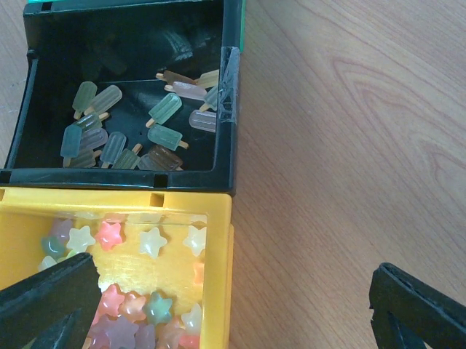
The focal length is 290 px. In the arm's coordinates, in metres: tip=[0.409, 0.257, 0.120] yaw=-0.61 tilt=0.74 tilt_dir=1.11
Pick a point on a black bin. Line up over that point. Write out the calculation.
Black bin: at (190, 39)
Spot straight below the gripper: (258, 265)
Offset right in the image ≈ -0.040 m
Offset up in the image ≈ 0.150 m
Image right, in the arm's axes = (cos(yaw), sin(yaw)) = (cos(-0.61), sin(-0.61)) = (0.820, -0.573)
Image up, in the arm's axes = (-sin(yaw), cos(yaw)) = (0.573, 0.820)
Move = offset right × image right + offset up × image up = -0.040 × (0.820, -0.573) + 0.150 × (0.573, 0.820) = (0.053, 0.146) m
Goal = tip + move = (0.409, 0.257) + (0.053, 0.146) = (0.462, 0.403) m
Distance to move = √(0.053² + 0.146²) = 0.155 m
Lined up already (within 0.02 m)? 0.155 ≥ 0.02, so no
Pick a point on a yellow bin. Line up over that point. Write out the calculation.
Yellow bin: at (193, 207)
Spot straight below the gripper: (258, 265)
Offset right in the image ≈ -0.024 m
Offset up in the image ≈ 0.027 m
Image right, in the arm's axes = (cos(yaw), sin(yaw)) = (cos(-0.61), sin(-0.61)) = (0.820, -0.573)
Image up, in the arm's axes = (-sin(yaw), cos(yaw)) = (0.573, 0.820)
Move = offset right × image right + offset up × image up = -0.024 × (0.820, -0.573) + 0.027 × (0.573, 0.820) = (-0.004, 0.036) m
Goal = tip + move = (0.409, 0.257) + (-0.004, 0.036) = (0.405, 0.293) m
Distance to move = √((-0.004)² + 0.036²) = 0.036 m
Lined up already (within 0.02 m)? 0.036 ≥ 0.02, so no
